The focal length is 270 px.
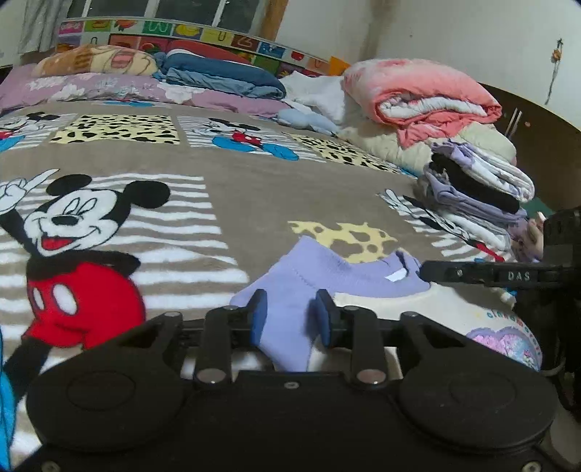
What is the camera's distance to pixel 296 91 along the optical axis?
3.940 feet

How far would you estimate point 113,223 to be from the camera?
7.64 inches

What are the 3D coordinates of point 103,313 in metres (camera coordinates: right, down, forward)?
(-0.109, 0.046, 0.123)

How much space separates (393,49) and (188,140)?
1.687 m

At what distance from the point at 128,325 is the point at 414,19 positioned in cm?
202.7

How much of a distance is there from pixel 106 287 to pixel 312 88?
134.3cm

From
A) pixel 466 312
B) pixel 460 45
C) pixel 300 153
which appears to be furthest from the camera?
pixel 460 45

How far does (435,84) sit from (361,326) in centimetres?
100.0

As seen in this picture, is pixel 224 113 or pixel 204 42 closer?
pixel 224 113

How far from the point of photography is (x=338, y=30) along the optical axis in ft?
4.684

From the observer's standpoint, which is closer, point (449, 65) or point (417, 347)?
point (417, 347)

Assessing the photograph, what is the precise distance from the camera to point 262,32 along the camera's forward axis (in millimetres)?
1309

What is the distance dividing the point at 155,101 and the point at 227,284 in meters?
0.931

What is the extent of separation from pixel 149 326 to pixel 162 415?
0.046 metres

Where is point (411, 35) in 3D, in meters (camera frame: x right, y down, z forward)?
(0.772, -1.289, 1.275)

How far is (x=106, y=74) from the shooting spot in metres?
0.721

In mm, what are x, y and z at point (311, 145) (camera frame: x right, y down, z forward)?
(52, -238, 707)

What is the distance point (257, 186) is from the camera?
0.350 m

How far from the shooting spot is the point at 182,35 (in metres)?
1.050

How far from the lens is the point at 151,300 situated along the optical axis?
0.146m

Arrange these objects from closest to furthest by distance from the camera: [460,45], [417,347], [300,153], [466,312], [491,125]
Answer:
[417,347] → [466,312] → [300,153] → [491,125] → [460,45]

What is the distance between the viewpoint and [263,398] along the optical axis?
5.3 cm

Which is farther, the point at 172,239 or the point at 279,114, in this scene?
the point at 279,114
